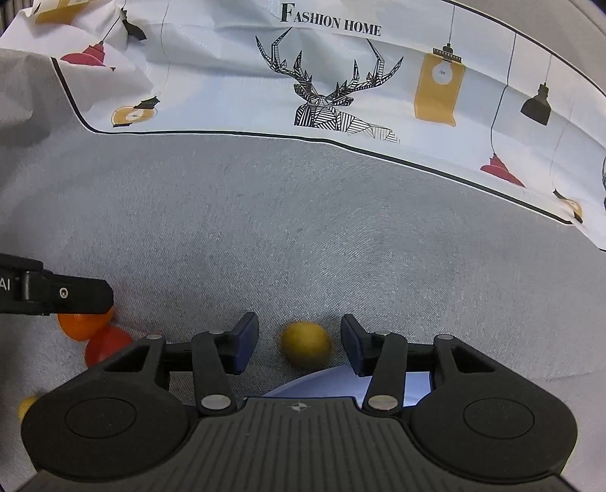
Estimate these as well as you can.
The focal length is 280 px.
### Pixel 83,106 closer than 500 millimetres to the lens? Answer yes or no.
yes

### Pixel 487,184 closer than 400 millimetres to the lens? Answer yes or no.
yes

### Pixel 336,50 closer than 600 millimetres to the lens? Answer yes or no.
yes

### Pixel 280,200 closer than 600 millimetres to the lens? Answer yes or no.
yes

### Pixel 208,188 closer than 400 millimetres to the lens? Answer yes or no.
yes

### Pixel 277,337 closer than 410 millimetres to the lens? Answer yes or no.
yes

